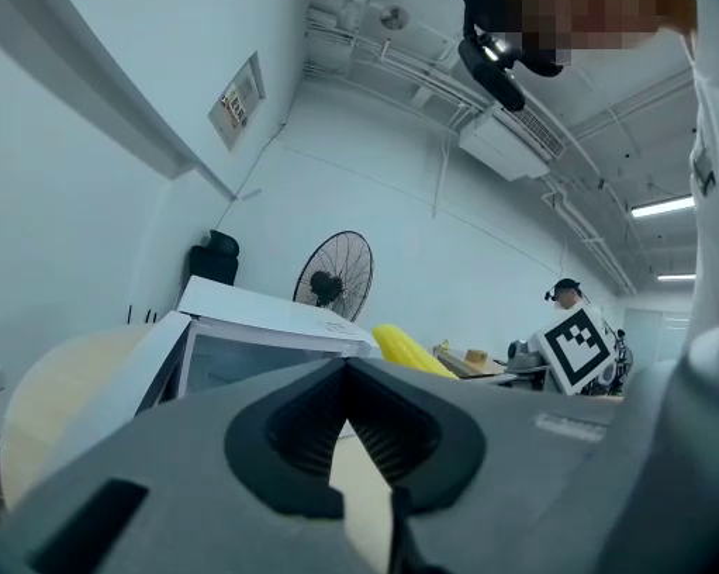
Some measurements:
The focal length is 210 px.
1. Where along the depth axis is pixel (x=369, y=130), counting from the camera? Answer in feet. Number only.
5.9
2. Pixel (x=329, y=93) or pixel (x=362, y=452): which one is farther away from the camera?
pixel (x=329, y=93)
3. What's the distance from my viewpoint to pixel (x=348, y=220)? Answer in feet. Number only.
6.1
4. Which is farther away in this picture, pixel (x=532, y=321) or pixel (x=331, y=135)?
pixel (x=532, y=321)
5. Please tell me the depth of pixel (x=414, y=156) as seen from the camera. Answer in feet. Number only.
6.4
